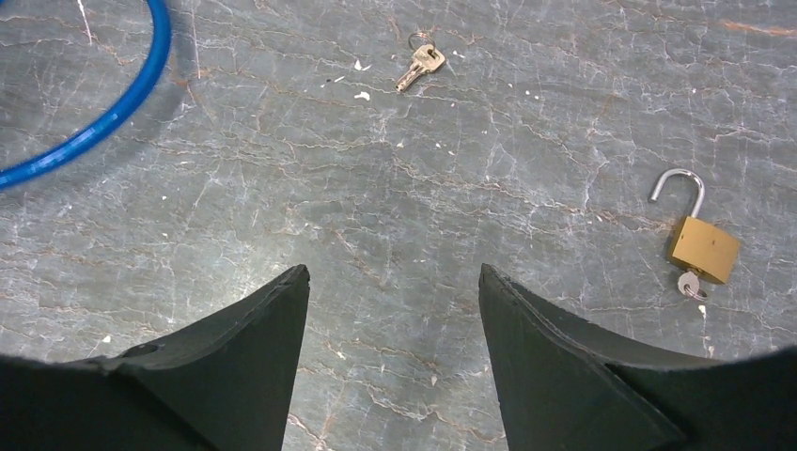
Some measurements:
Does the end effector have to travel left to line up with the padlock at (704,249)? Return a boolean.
False

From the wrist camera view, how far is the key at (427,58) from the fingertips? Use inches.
Approx. 8.0 inches.

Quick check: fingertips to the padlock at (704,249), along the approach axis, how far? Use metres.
Approx. 0.069 metres.

